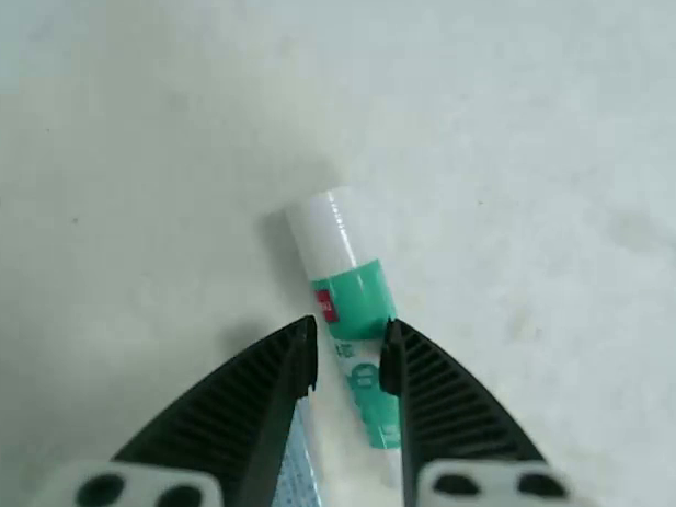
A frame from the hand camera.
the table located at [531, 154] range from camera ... 6.2 inches
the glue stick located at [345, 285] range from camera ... 5.6 inches
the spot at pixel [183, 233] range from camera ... 6.3 inches
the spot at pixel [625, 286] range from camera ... 6.3 inches
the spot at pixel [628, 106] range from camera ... 6.2 inches
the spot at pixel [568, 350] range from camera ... 6.4 inches
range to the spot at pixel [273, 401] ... 4.0 inches
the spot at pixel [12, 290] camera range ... 6.3 inches
